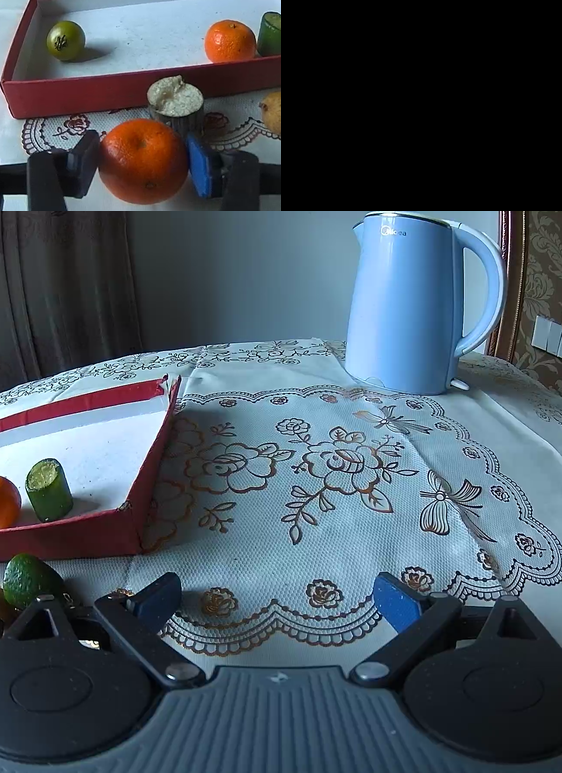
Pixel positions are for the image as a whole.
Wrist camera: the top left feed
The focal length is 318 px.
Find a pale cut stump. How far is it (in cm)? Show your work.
Location: (174, 104)
Edge pixels: (149, 86), (203, 121)
Span in the image = √((203 - 149)² + (121 - 86)²) = 64 px
Physical span ≈ 4.0 cm
Distance from the camera = focal length · physical span / span in the image = 318 · 4.0 / 64 = 19.9 cm
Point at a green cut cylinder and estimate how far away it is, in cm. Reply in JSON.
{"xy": [275, 34], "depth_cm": 26.1}
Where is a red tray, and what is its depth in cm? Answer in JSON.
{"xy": [110, 91], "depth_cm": 21.0}
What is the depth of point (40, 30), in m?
0.329
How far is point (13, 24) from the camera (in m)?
0.341
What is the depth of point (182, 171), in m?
0.138
